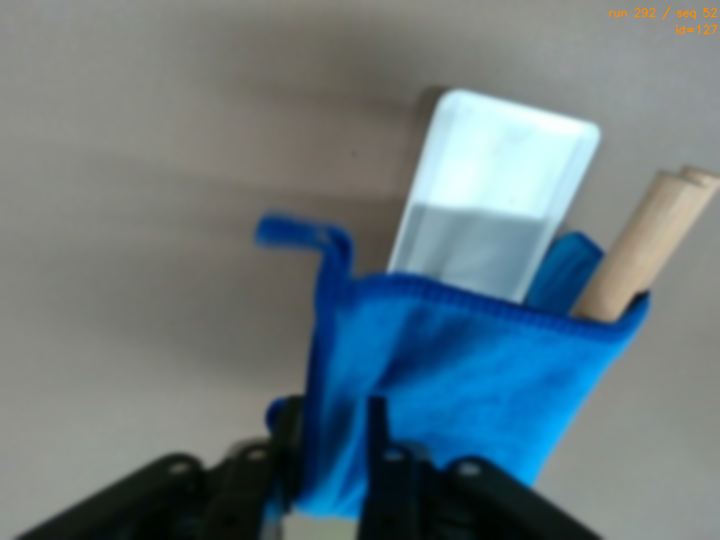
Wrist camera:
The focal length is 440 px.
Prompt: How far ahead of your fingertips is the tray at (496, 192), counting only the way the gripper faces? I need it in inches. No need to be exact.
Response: 5 inches

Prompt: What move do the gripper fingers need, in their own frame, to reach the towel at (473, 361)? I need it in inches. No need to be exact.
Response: Right by 2 inches, up by 1 inch, back by 0 inches

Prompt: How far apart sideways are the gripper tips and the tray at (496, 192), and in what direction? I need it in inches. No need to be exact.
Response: Right by 4 inches

